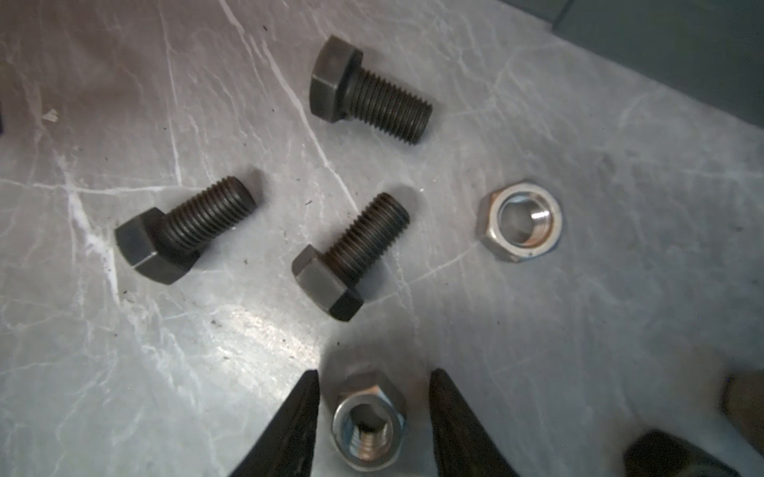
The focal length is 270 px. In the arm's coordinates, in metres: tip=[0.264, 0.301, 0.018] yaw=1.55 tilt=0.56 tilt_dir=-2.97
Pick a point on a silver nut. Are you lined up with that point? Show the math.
Silver nut: at (368, 425)
Going straight down, the gripper lands at: (370, 383)
Error right in the picture ≈ -0.002 m
Error up in the picture ≈ -0.016 m
Picture right, in the arm's axes = (cos(yaw), sin(yaw)) = (cos(1.55), sin(1.55)) = (0.021, 1.000)
Picture up, in the arm's axes = (-sin(yaw), cos(yaw)) = (-1.000, 0.021)
Move = error right × picture right + error up × picture up = -0.002 × (0.021, 1.000) + (-0.016) × (-1.000, 0.021) = (0.016, -0.002) m
Goal = tip + move = (0.264, 0.301) + (0.016, -0.002) = (0.280, 0.299) m
Length of the move = √(0.016² + (-0.002)²) = 0.016 m
Lined up (within 0.02 m)? 0.016 < 0.02, so yes
